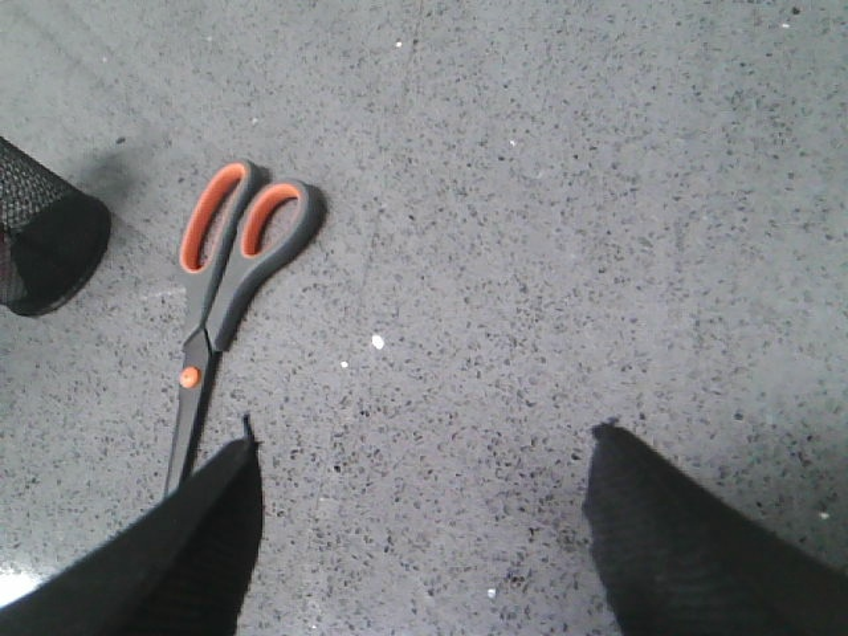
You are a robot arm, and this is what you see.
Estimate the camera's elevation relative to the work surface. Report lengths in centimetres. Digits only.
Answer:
23.5
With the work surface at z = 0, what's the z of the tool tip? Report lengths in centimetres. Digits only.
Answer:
12.4
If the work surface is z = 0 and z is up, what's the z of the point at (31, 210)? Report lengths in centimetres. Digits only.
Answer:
4.5
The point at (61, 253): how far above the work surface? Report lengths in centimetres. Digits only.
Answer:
2.1
